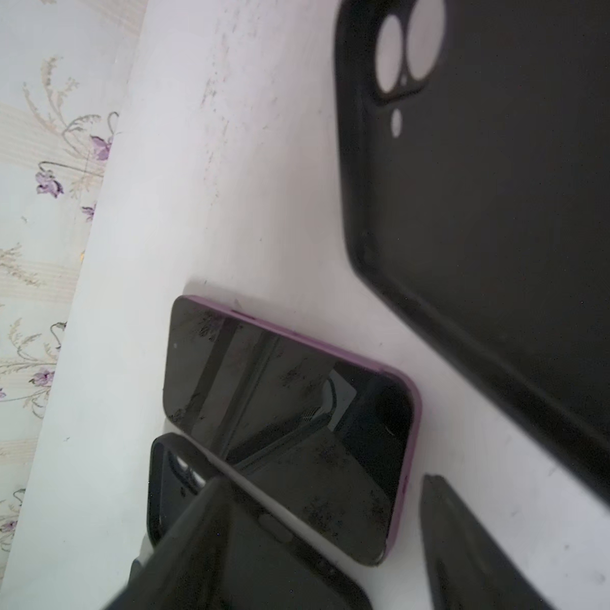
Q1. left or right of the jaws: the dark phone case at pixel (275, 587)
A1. left

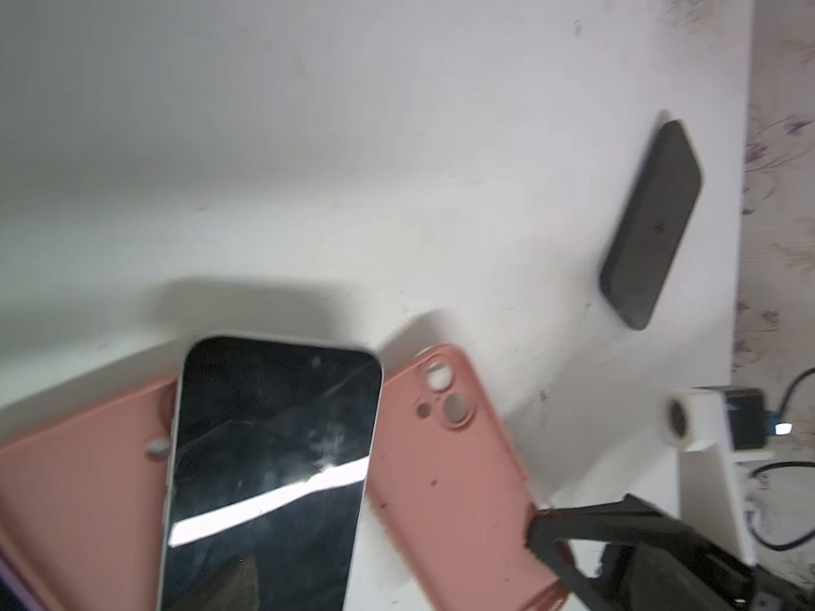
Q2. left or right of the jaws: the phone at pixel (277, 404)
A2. left

